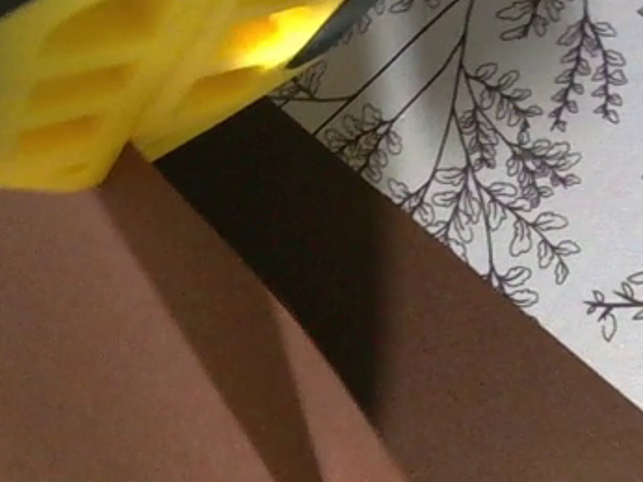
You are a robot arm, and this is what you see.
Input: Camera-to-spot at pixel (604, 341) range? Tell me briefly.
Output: 4.1 inches.
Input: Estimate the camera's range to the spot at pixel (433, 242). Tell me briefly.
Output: 4.5 inches from the camera.
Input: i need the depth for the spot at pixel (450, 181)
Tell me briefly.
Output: Estimated at 4.6 inches.
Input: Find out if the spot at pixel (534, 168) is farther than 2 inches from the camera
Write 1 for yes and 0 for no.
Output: 1
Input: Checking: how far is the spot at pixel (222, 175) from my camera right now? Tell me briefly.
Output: About 5.1 inches.
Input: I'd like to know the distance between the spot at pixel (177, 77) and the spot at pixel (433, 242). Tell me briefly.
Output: Around 2.1 inches, point to point.
